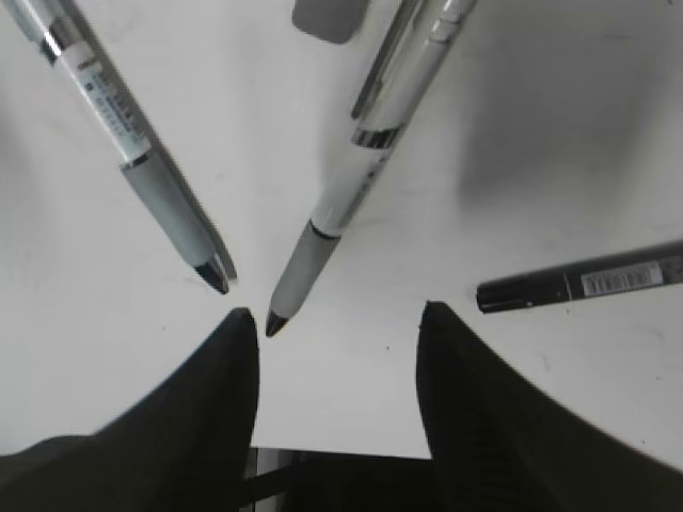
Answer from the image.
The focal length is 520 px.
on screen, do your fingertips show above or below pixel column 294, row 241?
Below.
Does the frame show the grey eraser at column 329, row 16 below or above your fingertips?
Above.
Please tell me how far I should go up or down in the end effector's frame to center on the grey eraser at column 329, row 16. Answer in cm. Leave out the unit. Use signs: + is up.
7
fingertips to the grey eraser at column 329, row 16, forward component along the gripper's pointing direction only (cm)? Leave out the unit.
3
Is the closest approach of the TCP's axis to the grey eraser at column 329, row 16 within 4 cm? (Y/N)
N.
